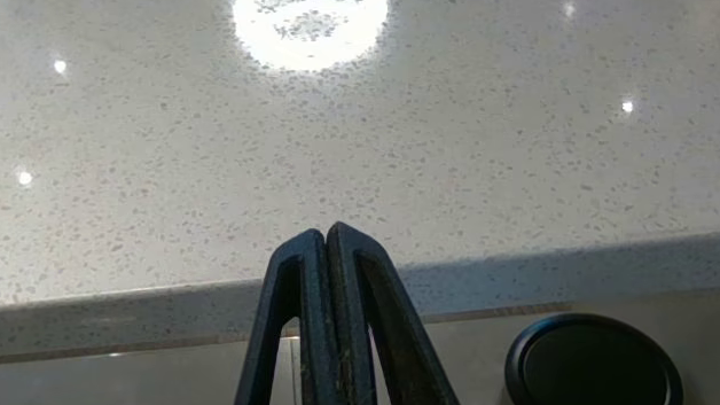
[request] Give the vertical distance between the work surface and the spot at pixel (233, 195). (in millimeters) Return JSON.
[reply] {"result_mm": 0}
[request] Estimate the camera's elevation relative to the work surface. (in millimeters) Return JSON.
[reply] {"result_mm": 255}
